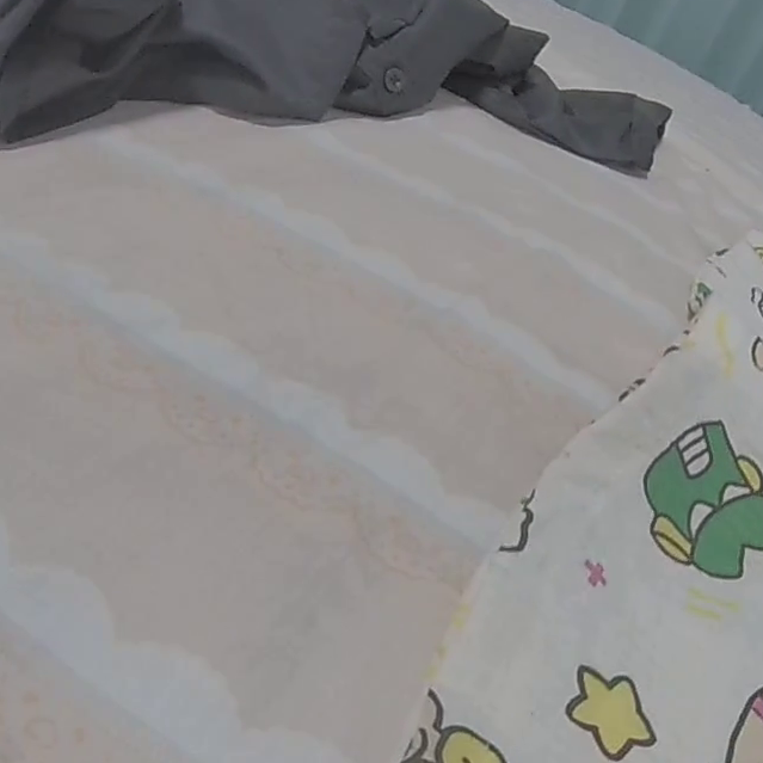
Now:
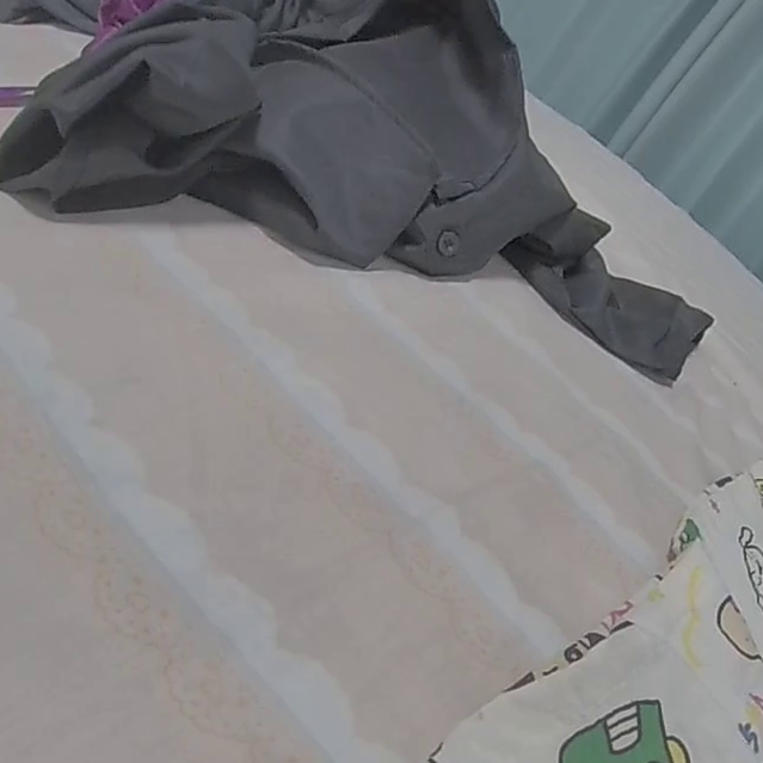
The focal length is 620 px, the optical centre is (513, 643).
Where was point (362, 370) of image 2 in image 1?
[350, 200]
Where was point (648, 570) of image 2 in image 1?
[673, 328]
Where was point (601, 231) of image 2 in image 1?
[539, 42]
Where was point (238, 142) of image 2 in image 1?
[166, 31]
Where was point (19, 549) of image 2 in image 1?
[78, 399]
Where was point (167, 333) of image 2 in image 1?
[155, 205]
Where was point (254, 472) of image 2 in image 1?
[280, 295]
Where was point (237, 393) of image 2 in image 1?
[239, 238]
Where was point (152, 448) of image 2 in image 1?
[176, 295]
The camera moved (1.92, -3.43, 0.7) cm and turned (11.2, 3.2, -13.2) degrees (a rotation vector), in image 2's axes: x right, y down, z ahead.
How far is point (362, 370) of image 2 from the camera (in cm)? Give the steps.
Match in image 1: (350, 200)
Lens distortion: too large to triangulate
Depth by eye ~ 22.5 cm
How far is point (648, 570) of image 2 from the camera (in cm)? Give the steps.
Match in image 1: (673, 328)
Lens distortion: too large to triangulate
Depth by eye ~ 25.3 cm
